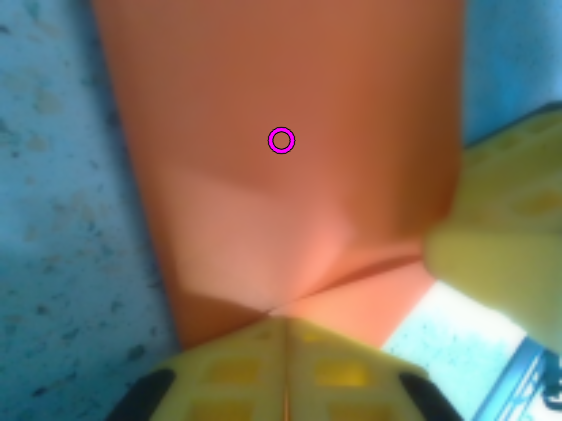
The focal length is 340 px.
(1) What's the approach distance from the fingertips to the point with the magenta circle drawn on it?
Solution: 0.011 m
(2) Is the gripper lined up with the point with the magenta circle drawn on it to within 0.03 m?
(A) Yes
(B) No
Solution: (B) No
